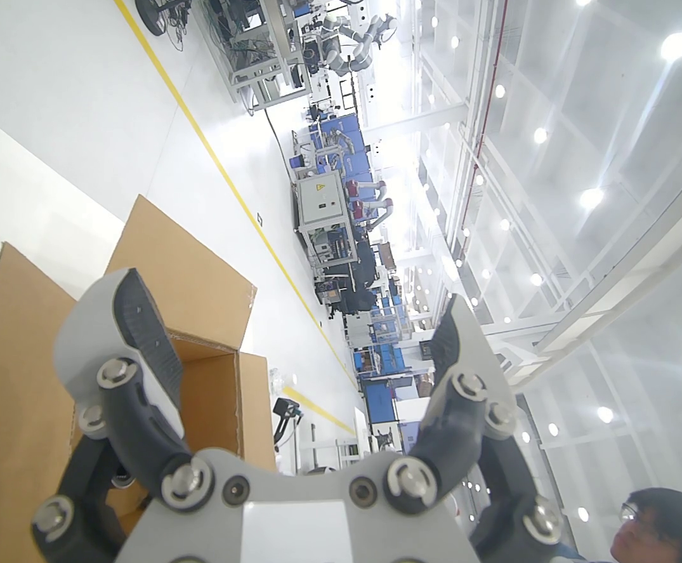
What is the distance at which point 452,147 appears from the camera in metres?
7.42

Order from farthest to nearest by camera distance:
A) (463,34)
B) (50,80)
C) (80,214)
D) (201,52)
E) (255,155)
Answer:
(463,34)
(255,155)
(201,52)
(50,80)
(80,214)

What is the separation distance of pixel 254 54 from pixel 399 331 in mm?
5850

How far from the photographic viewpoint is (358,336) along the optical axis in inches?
274.82

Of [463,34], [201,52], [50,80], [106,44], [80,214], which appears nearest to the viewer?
[80,214]

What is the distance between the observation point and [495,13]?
501.2 cm

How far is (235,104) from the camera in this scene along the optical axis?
3.12 m

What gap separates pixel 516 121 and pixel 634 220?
2.69 meters

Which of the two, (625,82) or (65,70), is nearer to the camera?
(65,70)

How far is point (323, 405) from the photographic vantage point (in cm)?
405.6

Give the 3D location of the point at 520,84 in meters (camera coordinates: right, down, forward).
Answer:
(3.135, -3.418, 5.389)

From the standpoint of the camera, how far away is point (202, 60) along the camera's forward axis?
2480 millimetres

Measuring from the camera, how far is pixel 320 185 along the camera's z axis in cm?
481.8

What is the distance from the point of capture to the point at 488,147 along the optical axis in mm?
6597

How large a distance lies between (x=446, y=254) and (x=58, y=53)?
7.50 metres

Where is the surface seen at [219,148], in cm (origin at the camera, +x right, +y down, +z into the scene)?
(-104.7, -115.3, 249.5)

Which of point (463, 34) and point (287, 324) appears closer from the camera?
point (287, 324)

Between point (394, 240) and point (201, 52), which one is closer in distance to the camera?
point (201, 52)

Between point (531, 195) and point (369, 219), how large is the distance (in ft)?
11.09

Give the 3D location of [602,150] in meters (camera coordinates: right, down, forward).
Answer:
(3.791, -1.895, 4.540)

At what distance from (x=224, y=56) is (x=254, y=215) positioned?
5.775 ft

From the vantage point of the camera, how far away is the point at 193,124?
2107 millimetres

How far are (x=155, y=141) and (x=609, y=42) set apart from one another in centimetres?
549.1
